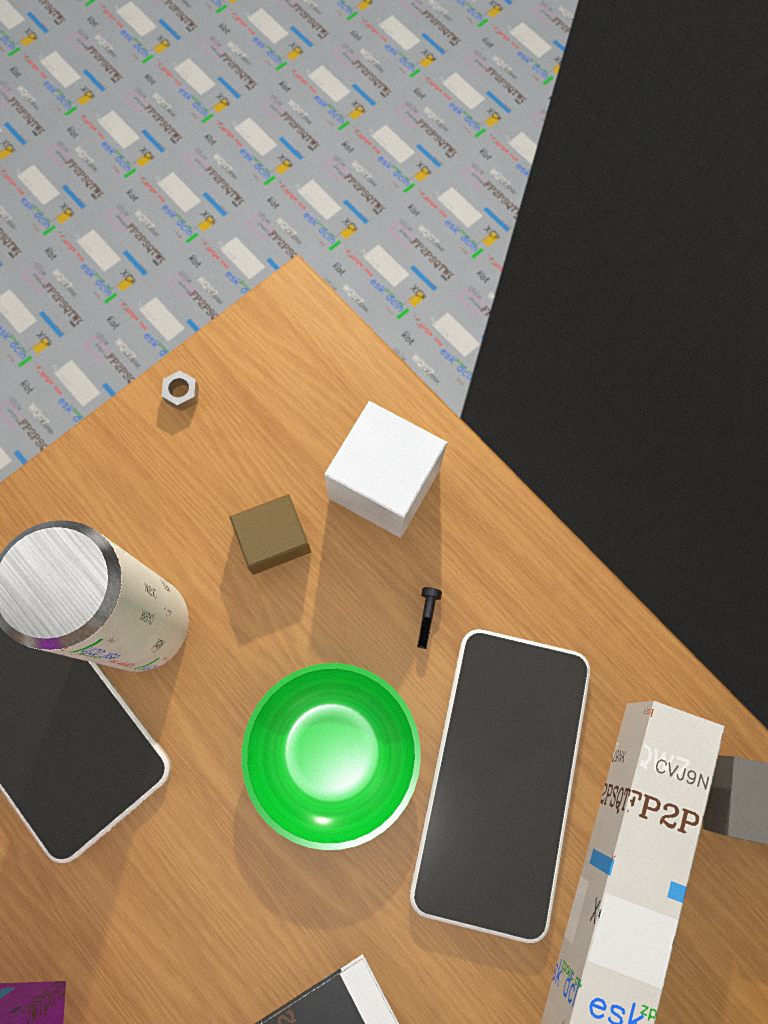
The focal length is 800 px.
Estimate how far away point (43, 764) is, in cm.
42.3
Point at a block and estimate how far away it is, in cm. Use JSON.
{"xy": [270, 534], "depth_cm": 44.2}
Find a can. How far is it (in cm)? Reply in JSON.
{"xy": [88, 599], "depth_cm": 32.0}
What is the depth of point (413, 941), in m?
0.411
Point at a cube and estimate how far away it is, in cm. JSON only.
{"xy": [384, 469], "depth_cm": 42.6}
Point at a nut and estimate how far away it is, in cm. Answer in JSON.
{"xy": [176, 382], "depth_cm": 48.4}
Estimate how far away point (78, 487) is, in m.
0.471
